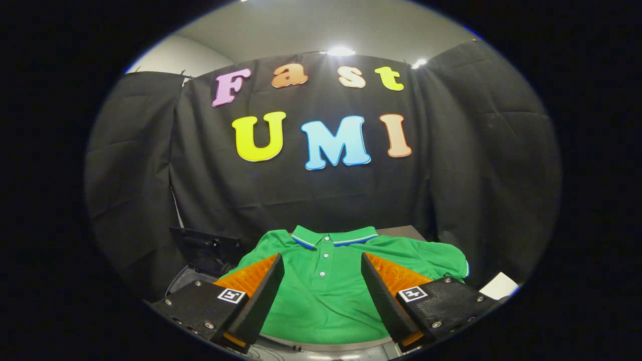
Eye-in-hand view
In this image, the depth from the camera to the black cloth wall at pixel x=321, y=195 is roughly 89.4cm.
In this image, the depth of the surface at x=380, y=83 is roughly 78.0cm.
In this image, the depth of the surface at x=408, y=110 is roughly 78.0cm.
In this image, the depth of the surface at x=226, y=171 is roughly 82.2cm.
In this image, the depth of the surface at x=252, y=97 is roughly 82.0cm.
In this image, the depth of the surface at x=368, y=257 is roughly 14.1cm.
